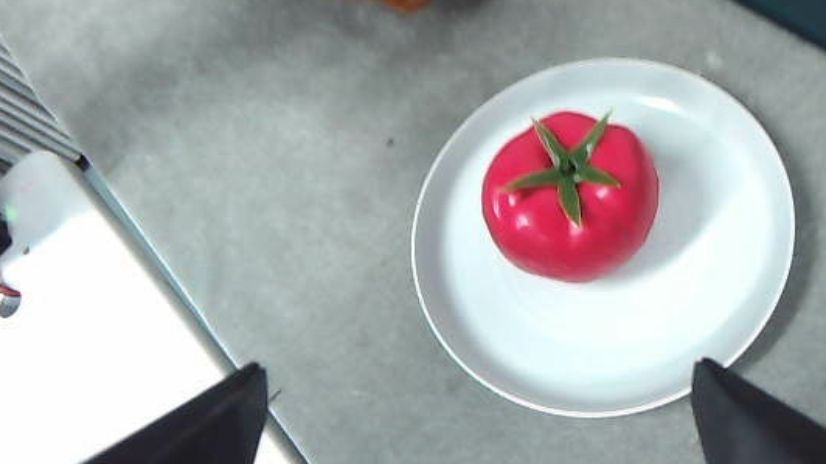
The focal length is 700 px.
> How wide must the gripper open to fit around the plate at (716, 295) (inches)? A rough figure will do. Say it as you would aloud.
Seven inches.
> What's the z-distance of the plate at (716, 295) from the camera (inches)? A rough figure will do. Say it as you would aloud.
Thirteen inches.
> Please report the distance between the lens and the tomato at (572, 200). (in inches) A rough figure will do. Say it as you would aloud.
Twelve inches.
